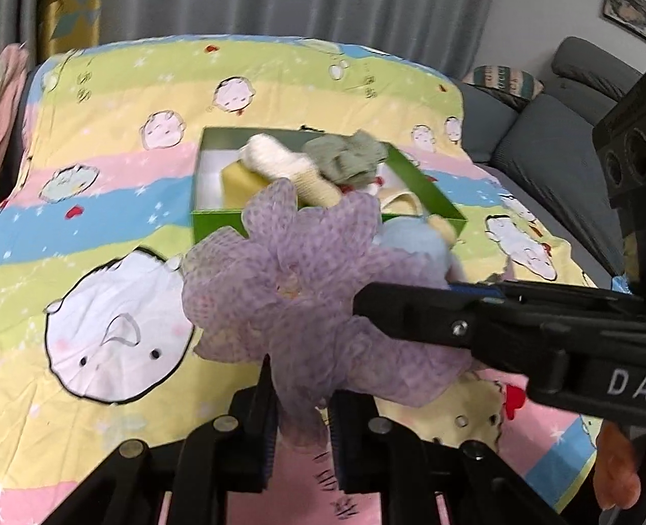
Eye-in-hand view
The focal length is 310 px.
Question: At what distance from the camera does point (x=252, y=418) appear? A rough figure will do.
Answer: about 78 mm

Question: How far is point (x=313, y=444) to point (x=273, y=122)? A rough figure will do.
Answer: about 555 mm

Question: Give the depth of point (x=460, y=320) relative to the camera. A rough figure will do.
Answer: about 83 mm

